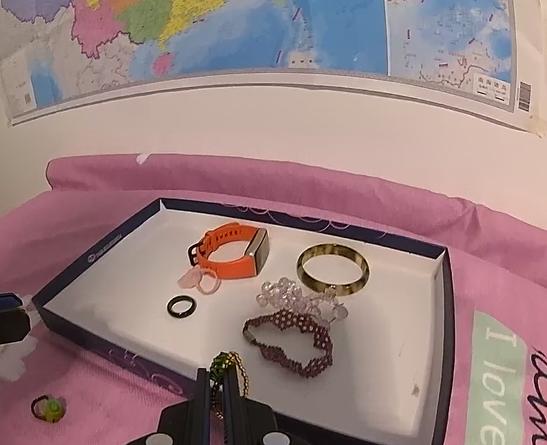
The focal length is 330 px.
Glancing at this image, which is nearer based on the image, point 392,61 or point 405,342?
point 405,342

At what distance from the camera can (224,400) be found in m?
0.089

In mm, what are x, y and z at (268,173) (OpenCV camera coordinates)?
(-5, -57, 390)

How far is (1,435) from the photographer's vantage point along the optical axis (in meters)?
0.128

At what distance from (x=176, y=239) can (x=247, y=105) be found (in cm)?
18.2

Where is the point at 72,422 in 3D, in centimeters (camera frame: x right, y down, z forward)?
(-12.3, 12.0, 14.9)

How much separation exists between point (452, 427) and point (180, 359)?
0.184 metres

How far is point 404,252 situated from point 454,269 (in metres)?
0.052

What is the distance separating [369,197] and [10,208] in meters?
1.014

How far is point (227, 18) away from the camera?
0.333 metres

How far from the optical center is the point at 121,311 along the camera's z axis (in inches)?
9.33

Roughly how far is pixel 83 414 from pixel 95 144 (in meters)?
0.484

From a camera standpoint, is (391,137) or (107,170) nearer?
(391,137)

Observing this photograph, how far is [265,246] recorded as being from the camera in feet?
0.937

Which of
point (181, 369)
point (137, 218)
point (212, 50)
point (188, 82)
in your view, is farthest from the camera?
point (188, 82)

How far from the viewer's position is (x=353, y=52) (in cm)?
30.5

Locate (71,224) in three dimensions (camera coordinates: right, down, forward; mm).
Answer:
(-258, -8, 372)

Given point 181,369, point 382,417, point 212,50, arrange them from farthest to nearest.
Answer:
point 212,50, point 181,369, point 382,417

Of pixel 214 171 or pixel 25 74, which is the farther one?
pixel 25 74

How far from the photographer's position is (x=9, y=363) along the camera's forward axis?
183 mm

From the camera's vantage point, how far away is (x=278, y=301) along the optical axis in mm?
241

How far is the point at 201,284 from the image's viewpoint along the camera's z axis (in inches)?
10.36

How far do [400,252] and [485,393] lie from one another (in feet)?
0.454
